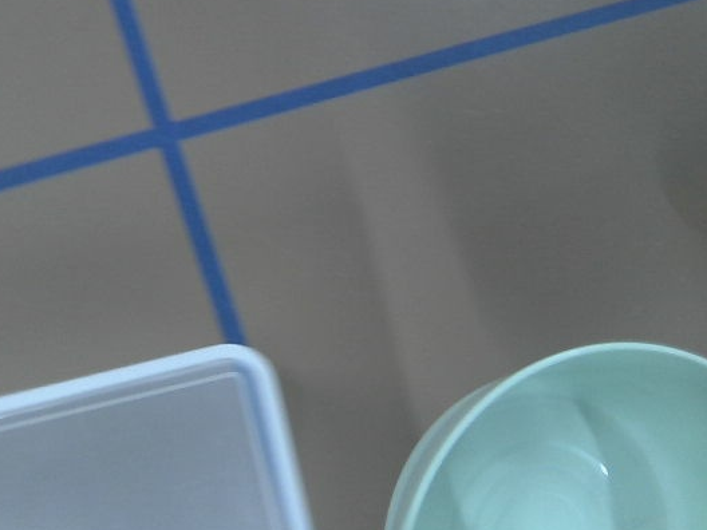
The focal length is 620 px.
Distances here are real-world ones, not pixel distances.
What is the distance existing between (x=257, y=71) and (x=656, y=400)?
0.233 metres

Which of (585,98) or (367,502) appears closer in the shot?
(367,502)

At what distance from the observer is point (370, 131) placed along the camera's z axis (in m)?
0.320

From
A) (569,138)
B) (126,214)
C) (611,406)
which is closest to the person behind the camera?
(611,406)

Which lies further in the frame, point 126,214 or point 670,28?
point 670,28

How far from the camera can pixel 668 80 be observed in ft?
1.133

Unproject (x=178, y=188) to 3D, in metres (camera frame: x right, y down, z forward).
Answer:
(-0.086, -0.038, 0.305)

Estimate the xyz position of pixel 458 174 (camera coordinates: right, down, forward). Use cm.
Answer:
(5.5, -4.7, 32.5)

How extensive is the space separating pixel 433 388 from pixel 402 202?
0.312 feet

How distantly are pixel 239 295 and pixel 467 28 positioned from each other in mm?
186

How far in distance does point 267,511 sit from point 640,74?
0.992 ft

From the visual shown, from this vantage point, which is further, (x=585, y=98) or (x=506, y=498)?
(x=585, y=98)

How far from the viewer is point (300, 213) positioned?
312 millimetres

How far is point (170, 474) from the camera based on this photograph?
29.3 cm

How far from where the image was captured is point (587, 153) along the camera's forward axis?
13.19 inches

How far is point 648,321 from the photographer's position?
331 millimetres

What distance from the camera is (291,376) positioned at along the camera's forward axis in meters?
0.305

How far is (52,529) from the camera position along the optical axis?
28.4 cm

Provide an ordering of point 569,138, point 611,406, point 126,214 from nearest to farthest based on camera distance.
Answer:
point 611,406 → point 126,214 → point 569,138

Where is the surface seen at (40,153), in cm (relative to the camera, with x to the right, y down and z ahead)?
(-15.1, -5.4, 29.7)

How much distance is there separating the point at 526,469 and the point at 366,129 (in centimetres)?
18.3

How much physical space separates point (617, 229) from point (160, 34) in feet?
0.848

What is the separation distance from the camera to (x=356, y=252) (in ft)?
1.030
